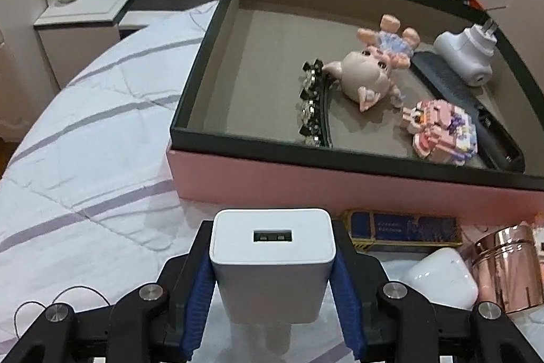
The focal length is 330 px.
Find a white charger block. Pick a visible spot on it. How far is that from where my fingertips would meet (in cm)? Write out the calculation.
Where the fingertips would meet: at (268, 230), depth: about 13.1 cm
White charger block: at (273, 269), depth: about 9.6 cm
Forward = object depth - fingertip depth = 9.6 - 13.1 = -3.5 cm
Right of the fingertips: about 0.2 cm
Down from the fingertips: about 0.3 cm
Straight-line distance = sqrt(forward^2 + right^2 + down^2) = sqrt((-3.5)^2 + 0.2^2 + 0.3^2) = 3.5 cm
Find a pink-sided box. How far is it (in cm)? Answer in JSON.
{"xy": [362, 187], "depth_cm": 15.9}
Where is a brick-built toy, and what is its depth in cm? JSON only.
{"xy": [441, 131], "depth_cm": 20.4}
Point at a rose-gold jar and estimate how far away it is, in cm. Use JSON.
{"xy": [509, 269], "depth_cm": 13.8}
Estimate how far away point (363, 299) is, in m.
0.074
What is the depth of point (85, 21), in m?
0.777
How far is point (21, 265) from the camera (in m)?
0.138
